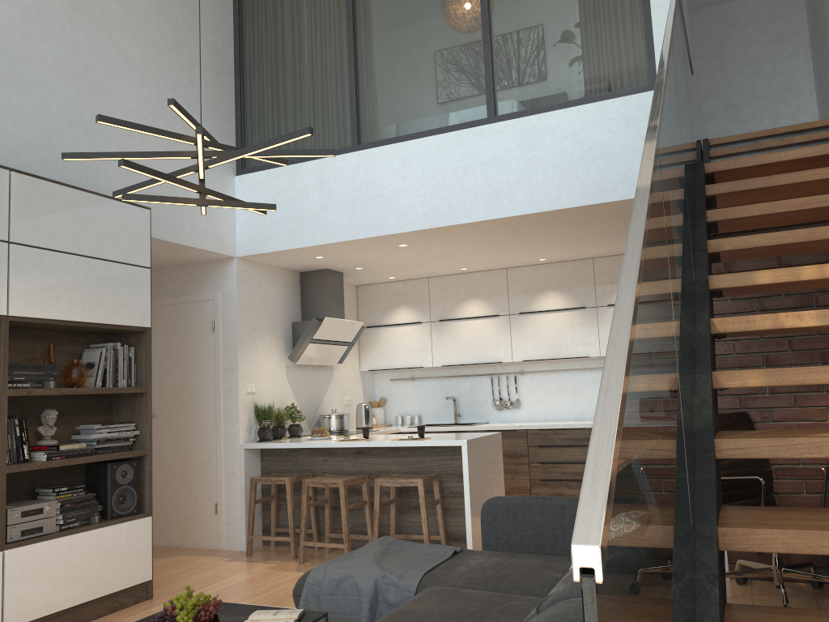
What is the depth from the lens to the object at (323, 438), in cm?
599.0
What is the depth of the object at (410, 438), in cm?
542.5
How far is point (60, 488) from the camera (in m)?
4.163
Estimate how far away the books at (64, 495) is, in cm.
416.2
